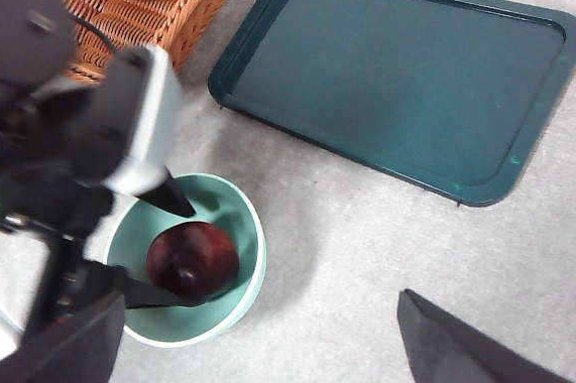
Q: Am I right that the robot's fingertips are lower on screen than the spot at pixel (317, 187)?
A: yes
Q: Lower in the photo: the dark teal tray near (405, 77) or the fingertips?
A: the fingertips
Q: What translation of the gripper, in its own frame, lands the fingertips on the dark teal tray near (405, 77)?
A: right 11.3 centimeters; up 3.0 centimeters; forward 26.4 centimeters
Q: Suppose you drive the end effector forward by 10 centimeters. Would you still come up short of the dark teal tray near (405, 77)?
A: yes
